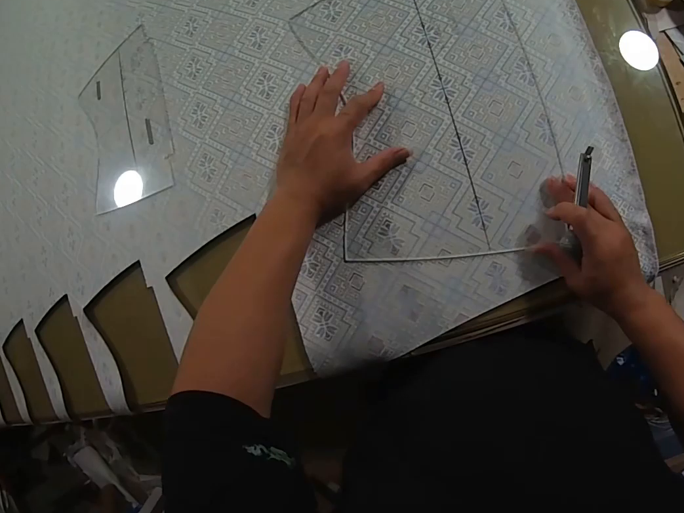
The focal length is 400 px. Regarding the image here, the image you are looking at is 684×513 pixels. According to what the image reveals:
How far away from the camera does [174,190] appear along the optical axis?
49.2cm

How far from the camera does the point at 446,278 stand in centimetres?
42.2

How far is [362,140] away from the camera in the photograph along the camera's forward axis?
432 mm

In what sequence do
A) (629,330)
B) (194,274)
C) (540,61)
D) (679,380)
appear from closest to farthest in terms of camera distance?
1. (679,380)
2. (629,330)
3. (540,61)
4. (194,274)

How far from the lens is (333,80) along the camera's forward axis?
420mm

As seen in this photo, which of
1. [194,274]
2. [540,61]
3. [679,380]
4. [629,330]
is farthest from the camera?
[194,274]

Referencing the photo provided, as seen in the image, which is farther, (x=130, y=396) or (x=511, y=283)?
(x=130, y=396)

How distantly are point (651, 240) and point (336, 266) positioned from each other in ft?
1.20

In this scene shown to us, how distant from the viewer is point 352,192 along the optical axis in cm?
41.2

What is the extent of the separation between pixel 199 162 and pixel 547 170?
0.42 meters

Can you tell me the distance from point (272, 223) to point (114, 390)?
41.6 centimetres

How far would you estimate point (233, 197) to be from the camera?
1.570 ft

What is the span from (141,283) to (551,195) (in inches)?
21.03

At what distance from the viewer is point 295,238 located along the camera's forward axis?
383 millimetres

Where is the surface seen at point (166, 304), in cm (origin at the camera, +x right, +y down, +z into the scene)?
(-24.0, 6.2, 50.7)

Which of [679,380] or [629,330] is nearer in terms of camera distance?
[679,380]

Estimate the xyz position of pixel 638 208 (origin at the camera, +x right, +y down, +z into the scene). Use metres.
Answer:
(0.329, -0.056, 0.361)

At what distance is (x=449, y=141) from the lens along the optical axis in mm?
411

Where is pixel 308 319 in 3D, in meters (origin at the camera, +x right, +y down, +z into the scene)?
(-0.039, 0.071, 0.457)

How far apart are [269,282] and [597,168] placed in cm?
37.1

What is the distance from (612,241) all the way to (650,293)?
73 millimetres

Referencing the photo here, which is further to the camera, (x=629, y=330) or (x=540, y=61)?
(x=540, y=61)

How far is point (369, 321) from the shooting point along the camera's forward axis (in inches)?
17.38
